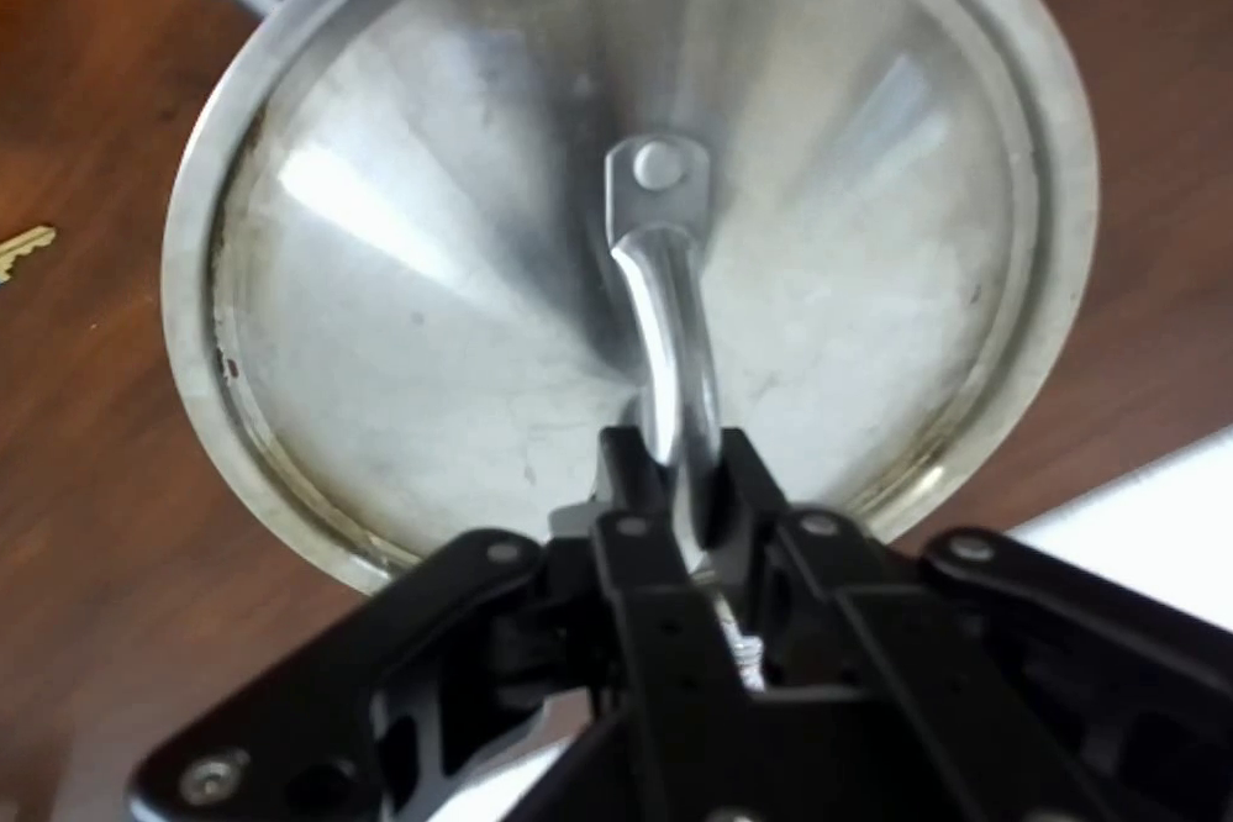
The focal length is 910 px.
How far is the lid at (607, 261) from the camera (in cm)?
18.2
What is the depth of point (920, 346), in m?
0.198
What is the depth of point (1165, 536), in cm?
53.4
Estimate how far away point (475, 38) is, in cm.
15.3
